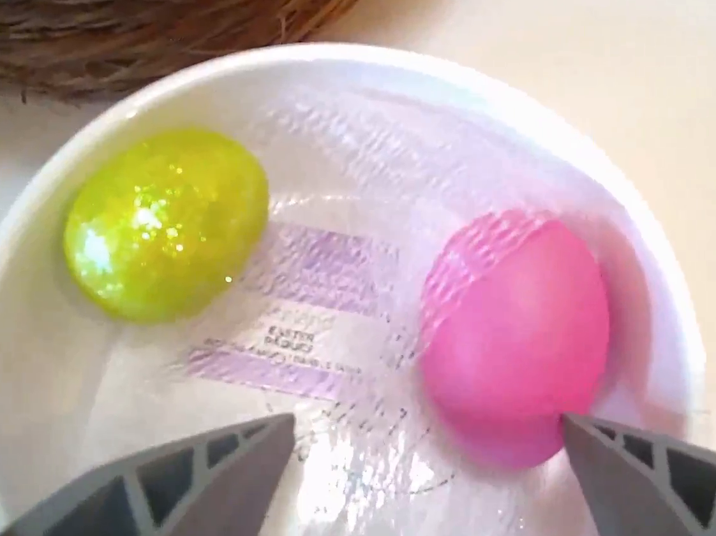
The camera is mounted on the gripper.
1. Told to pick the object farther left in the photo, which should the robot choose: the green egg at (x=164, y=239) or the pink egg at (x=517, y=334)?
The green egg
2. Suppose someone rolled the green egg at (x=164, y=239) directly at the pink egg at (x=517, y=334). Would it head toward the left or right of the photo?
Right
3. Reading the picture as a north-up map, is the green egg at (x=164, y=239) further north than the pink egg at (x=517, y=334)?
Yes
